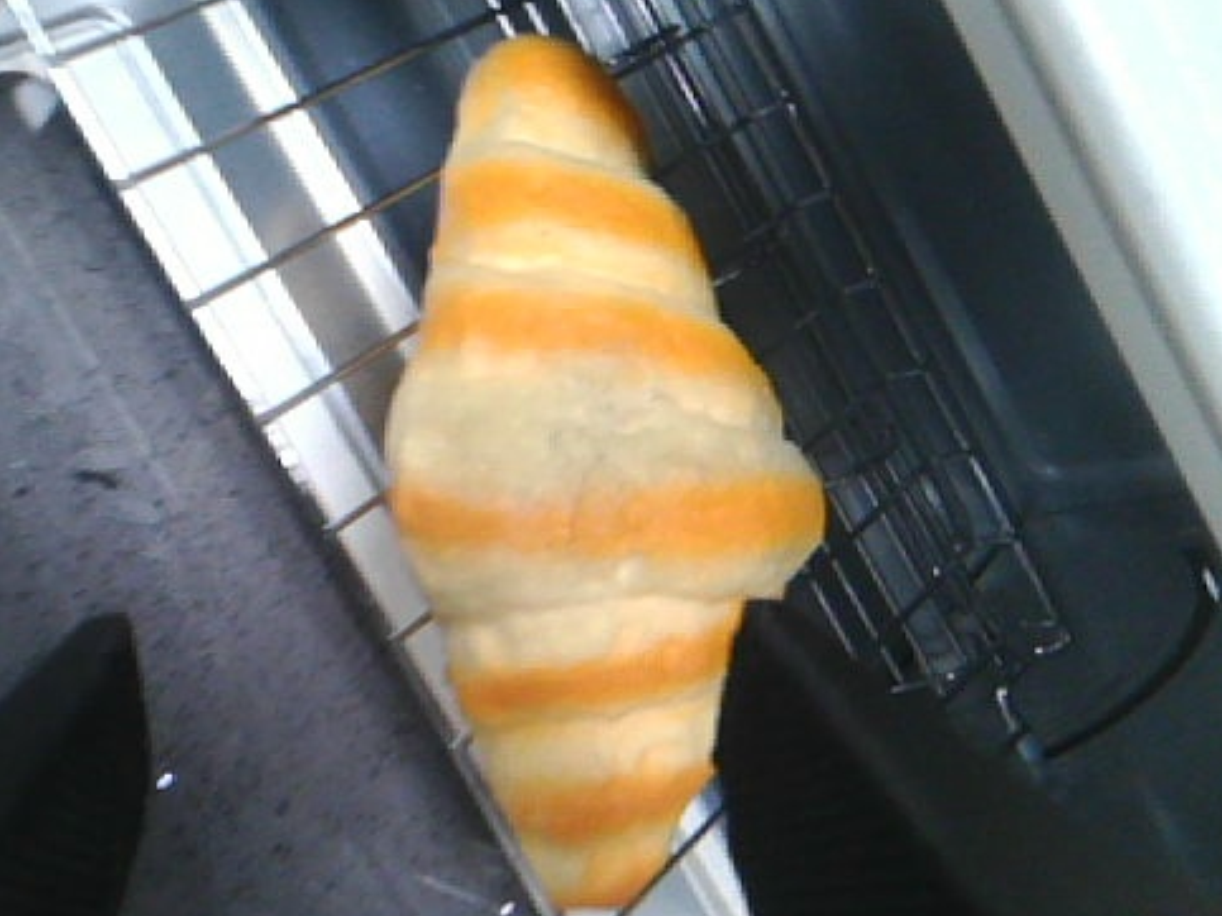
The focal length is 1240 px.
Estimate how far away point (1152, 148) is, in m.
0.148
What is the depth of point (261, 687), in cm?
28.3
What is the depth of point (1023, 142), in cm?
13.6
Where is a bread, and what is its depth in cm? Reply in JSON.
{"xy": [600, 489], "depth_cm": 19.3}
